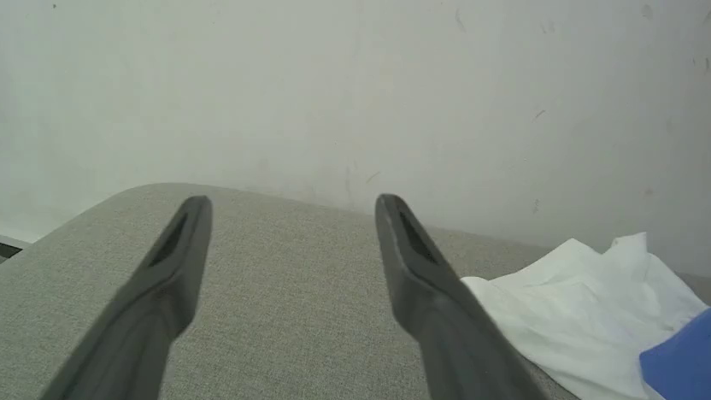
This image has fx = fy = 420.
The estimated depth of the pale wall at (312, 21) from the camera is 55.0 cm.
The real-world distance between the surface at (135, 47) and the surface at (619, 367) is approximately 70.1 cm.
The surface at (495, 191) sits 60.9 cm from the camera.
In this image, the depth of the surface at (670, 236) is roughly 58.8 cm.
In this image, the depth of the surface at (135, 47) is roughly 61.7 cm.
